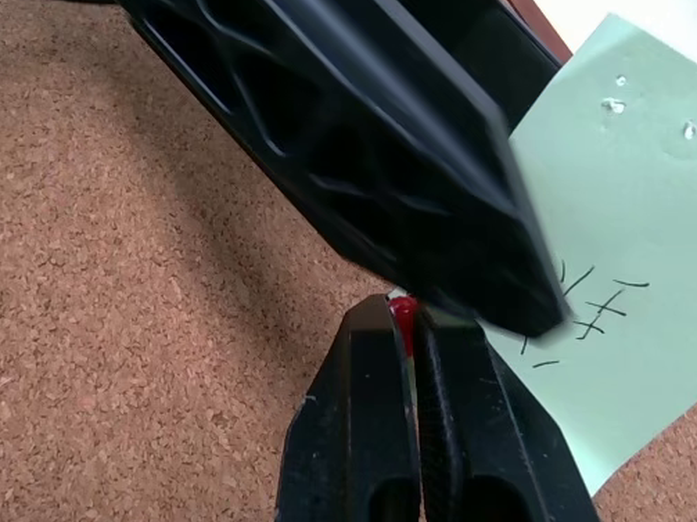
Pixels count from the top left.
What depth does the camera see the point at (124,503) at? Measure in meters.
0.115 m.
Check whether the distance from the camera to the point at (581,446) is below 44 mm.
No.
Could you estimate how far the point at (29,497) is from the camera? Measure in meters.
About 0.110 m.
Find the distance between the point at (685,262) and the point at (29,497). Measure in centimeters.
It's about 13.2 cm.
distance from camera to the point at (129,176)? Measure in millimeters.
The camera is 156 mm from the point at (129,176).
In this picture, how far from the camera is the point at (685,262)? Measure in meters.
Somewhere near 0.090 m.
